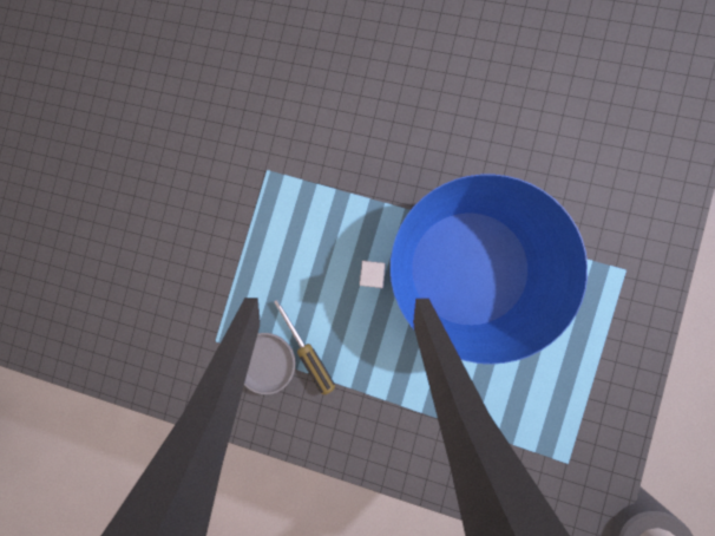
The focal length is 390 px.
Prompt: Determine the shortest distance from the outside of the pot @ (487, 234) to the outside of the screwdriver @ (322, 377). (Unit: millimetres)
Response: approx. 149 mm

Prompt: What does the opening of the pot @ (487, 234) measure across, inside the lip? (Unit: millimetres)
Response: approx. 214 mm

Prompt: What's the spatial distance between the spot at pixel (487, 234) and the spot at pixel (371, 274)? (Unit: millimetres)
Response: approx. 190 mm

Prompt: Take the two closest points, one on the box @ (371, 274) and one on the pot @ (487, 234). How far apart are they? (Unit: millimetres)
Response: approx. 7 mm

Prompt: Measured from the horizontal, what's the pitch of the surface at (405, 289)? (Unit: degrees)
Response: approx. 70°

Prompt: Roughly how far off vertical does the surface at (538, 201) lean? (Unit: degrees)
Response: approx. 12°

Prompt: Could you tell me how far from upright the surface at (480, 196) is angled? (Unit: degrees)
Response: approx. 20°

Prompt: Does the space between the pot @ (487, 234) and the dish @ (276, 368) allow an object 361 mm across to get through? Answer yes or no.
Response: no

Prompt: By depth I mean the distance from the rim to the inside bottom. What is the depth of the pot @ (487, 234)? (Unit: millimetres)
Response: approx. 96 mm

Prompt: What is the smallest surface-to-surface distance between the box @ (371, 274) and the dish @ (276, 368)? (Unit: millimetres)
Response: approx. 138 mm

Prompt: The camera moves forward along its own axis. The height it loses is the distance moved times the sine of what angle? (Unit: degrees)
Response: approx. 86°

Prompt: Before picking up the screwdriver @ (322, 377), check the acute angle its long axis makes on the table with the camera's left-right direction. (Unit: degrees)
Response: approx. 58°

